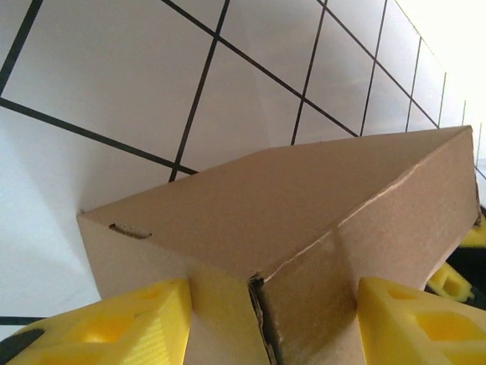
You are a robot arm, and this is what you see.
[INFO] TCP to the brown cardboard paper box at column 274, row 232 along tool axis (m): 0.008
